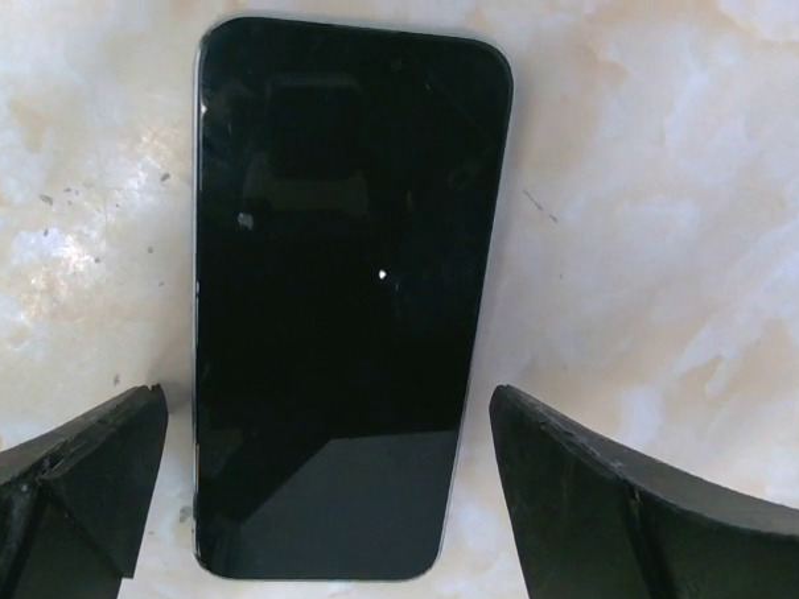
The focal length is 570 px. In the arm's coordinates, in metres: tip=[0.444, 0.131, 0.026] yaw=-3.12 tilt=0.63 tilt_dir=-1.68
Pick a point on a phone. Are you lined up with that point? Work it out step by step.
Phone: pixel (351, 115)
Going straight down, the gripper lands at: (322, 396)
Gap right in the image ≈ 0.006 m
Gap up in the image ≈ 0.070 m
Image right, in the arm's axes = (cos(yaw), sin(yaw)) = (cos(-3.12), sin(-3.12)) = (-1.000, -0.022)
Image up, in the arm's axes = (-sin(yaw), cos(yaw)) = (0.022, -1.000)
Move = gap right * image right + gap up * image up = 0.006 * (-1.000, -0.022) + 0.070 * (0.022, -1.000) = (-0.004, -0.070) m
Target = tip + move = (0.444, 0.131) + (-0.004, -0.070) = (0.440, 0.061) m
Length of the move = sqrt((-0.004)^2 + (-0.070)^2) = 0.070 m
Lined up (within 0.02 m)? 0.070 >= 0.02, so no
